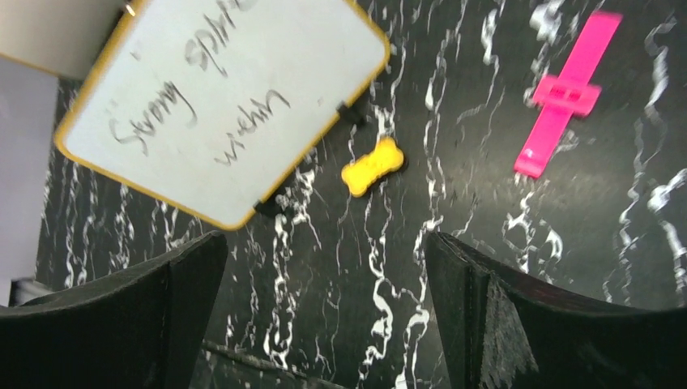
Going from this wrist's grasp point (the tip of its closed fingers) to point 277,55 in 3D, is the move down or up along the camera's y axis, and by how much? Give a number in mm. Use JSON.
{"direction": "up", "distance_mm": 158}

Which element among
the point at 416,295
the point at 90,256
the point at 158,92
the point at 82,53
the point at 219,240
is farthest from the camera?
the point at 90,256

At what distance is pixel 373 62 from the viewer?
1.229ft

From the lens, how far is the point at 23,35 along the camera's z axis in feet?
1.555

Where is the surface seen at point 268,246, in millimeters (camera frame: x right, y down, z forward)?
(-98, 63, 458)

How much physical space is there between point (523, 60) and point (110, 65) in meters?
0.390

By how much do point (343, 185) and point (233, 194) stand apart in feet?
0.434

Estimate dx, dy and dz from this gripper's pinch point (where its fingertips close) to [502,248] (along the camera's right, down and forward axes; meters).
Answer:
(0.164, 0.032, 0.193)

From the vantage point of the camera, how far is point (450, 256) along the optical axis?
0.372 feet

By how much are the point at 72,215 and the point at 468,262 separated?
0.769m

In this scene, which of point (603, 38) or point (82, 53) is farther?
point (82, 53)

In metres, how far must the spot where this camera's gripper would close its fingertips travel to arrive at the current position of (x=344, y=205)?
0.268

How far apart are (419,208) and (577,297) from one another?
1.001ft

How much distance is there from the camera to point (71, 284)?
24.90 inches

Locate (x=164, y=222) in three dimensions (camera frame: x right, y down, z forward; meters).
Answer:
(-0.278, 0.038, 0.543)

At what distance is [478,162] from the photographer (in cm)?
35.8

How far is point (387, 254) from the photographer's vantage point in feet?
1.281

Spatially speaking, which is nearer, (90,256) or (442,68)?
(442,68)

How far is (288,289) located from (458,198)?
0.234 m

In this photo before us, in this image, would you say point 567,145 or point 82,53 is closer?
point 567,145

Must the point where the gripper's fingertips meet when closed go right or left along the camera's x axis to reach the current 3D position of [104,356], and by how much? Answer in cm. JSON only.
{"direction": "left", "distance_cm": 4.0}

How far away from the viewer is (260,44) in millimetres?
335

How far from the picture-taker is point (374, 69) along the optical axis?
1.244ft

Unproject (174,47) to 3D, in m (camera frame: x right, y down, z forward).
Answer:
(-0.154, -0.137, 0.317)

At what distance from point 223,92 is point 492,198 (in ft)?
0.950

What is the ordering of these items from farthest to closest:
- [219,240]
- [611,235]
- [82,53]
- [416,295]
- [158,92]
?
[82,53], [416,295], [158,92], [611,235], [219,240]

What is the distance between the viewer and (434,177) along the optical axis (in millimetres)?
375
